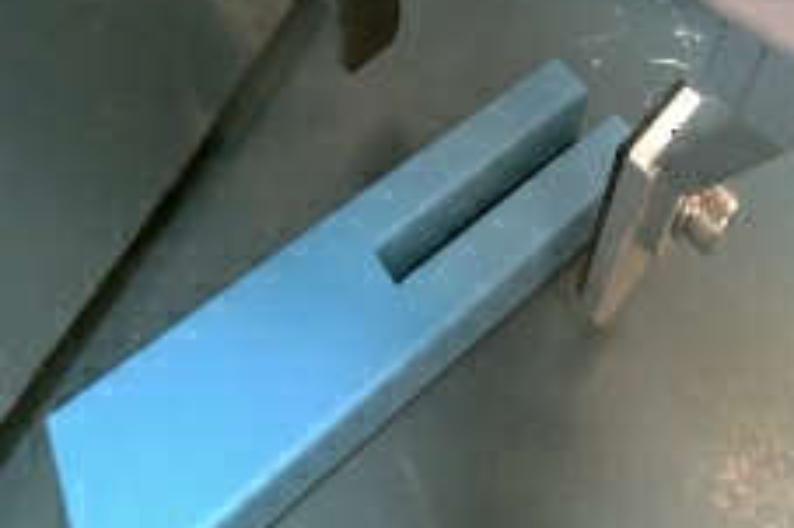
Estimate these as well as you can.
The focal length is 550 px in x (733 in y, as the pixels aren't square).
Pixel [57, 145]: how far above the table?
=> 26 millimetres
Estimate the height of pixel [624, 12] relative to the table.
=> 0 millimetres
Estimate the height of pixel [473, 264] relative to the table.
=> 15 millimetres
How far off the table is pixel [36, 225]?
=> 21 millimetres
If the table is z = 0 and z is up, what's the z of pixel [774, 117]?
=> 62 millimetres
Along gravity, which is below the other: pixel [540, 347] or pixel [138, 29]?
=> pixel [540, 347]
